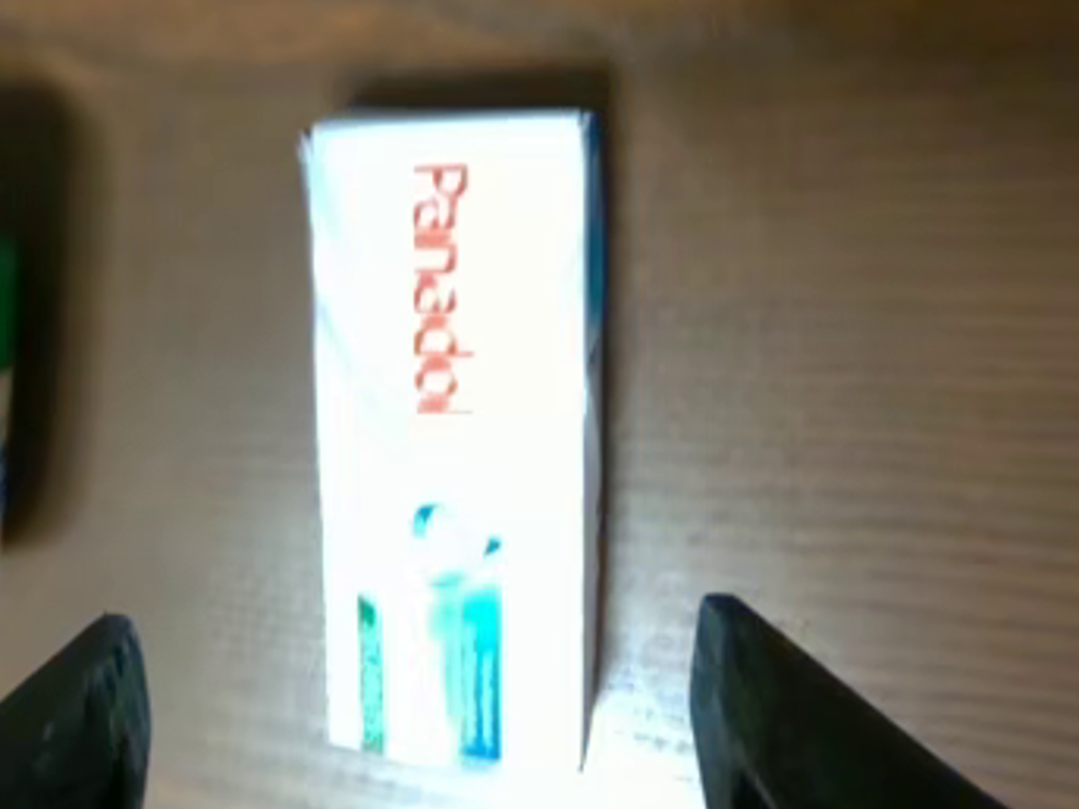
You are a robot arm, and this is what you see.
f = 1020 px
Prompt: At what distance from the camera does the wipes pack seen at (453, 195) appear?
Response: The z-distance from the camera to the wipes pack seen at (453, 195) is 18.1 cm.

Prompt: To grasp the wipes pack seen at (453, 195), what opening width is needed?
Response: Side to side, the width of the wipes pack seen at (453, 195) is about 5.1 cm.

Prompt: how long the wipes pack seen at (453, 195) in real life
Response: The object referred to as the wipes pack seen at (453, 195) is roughly 12.1 cm long.

